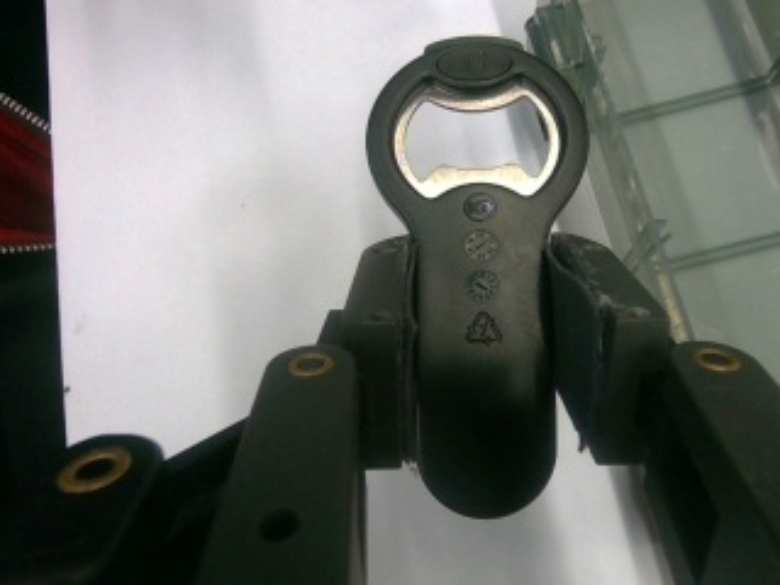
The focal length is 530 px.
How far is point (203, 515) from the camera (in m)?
0.07
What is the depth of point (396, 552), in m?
0.14
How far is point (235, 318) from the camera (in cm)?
16.8
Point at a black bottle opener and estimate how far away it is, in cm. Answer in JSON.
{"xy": [483, 396], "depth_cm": 8.4}
